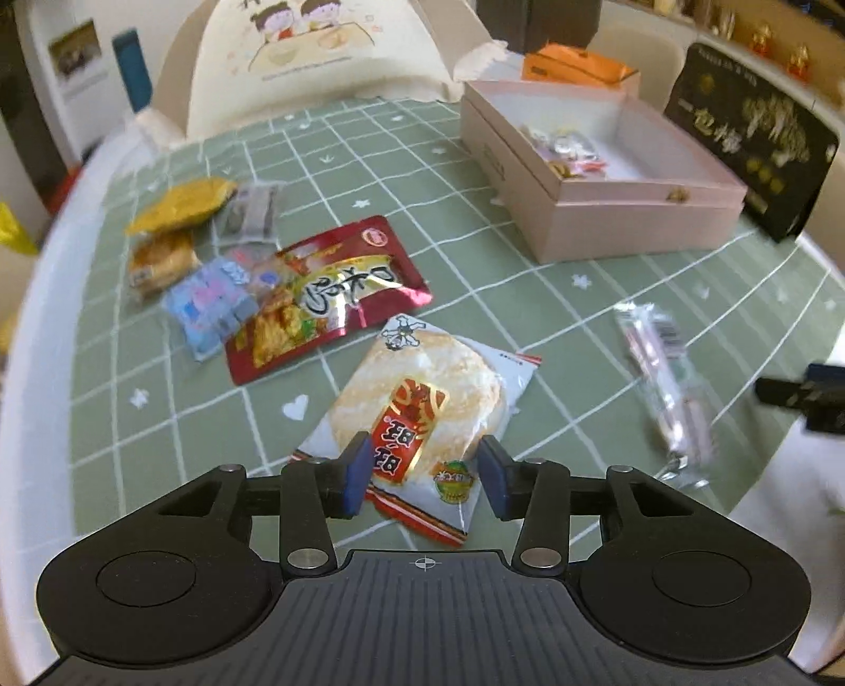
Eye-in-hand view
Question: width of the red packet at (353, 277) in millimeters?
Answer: 107 mm

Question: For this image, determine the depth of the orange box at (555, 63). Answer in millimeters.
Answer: 401 mm

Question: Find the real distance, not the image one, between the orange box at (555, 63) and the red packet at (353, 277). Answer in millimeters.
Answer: 435 mm

